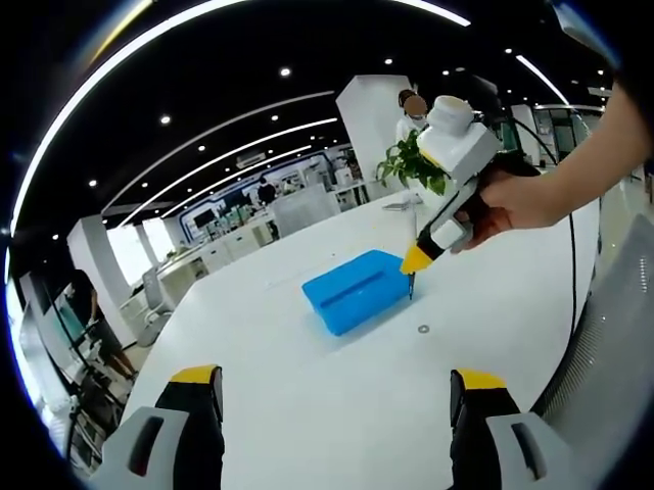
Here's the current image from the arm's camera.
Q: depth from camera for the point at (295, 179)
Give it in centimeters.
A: It's roughly 486.0 cm from the lens.
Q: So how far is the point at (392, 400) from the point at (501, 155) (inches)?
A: About 11.1 in.
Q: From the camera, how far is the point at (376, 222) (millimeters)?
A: Estimated at 815 mm.
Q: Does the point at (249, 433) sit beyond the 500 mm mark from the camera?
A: nope
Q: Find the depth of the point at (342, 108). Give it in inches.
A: That's 123.6 in.
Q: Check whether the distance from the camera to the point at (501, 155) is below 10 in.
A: yep
